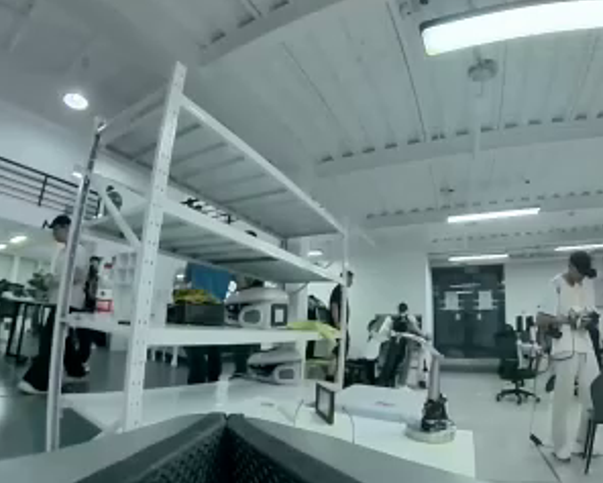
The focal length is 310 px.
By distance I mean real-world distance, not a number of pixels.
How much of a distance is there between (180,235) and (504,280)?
19.714 ft

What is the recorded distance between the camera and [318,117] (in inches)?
110.80

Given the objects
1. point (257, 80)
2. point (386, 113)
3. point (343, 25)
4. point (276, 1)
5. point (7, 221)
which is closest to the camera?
point (276, 1)

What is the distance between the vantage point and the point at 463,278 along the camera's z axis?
574.5 cm

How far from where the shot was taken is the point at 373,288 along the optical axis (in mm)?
5750

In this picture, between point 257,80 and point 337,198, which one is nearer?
point 257,80

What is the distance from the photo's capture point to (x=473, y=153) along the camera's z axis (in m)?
2.848

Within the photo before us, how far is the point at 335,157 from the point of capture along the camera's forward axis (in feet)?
11.507

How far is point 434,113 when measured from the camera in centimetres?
270.3

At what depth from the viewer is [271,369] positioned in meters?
2.093

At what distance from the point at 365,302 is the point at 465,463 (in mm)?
5217

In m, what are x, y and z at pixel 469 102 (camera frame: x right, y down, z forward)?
(1.491, -1.184, 2.519)

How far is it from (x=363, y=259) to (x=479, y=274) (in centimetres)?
220.5

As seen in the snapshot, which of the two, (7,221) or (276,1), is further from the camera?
(7,221)

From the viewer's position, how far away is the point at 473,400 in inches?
158.71

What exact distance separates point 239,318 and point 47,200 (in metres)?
5.897

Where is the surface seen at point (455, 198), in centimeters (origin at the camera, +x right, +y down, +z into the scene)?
(226.7, -62.6, 447.4)

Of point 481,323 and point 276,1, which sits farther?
point 481,323

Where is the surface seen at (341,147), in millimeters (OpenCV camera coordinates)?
(446, -1008, 3326)

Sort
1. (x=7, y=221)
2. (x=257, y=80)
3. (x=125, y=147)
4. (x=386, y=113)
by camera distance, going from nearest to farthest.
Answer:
(x=125, y=147) → (x=257, y=80) → (x=386, y=113) → (x=7, y=221)

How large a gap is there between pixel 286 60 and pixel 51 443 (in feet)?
8.820

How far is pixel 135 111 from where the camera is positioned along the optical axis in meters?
1.141

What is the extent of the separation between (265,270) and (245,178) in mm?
695
